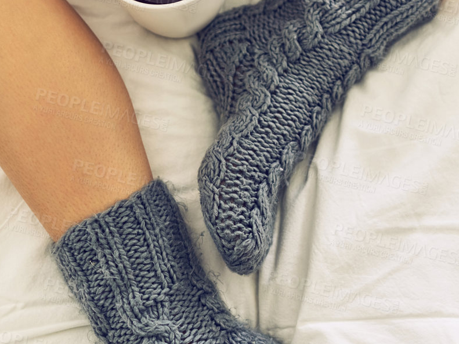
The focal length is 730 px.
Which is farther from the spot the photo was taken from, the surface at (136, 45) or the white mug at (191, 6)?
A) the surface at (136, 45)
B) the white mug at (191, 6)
A)
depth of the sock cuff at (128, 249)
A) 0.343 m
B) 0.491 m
B)
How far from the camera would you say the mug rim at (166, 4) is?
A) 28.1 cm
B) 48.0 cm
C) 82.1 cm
B)
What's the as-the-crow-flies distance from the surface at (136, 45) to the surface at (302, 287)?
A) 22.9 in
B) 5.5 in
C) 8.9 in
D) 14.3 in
C)
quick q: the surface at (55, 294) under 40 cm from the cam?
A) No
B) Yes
A)
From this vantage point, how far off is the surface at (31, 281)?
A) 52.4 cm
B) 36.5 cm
A)
